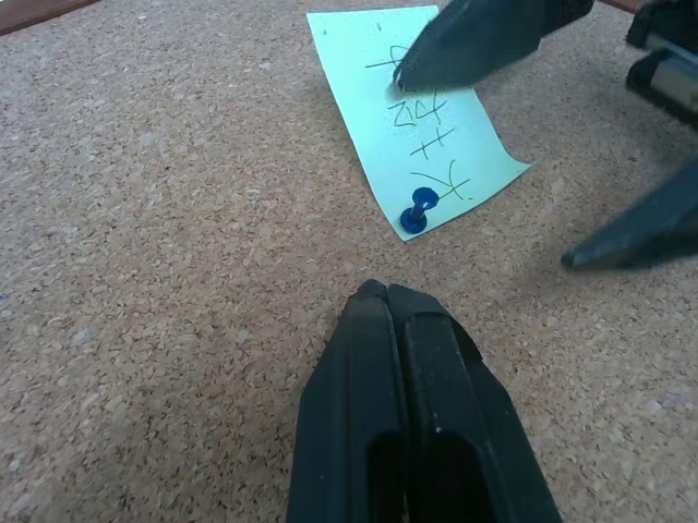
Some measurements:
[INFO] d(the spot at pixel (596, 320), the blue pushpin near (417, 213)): 2.1 inches
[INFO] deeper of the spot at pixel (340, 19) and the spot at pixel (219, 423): The spot at pixel (340, 19)
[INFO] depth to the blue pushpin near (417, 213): 4.6 inches
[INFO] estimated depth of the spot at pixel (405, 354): 2.8 inches
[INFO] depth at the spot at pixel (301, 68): 6.2 inches
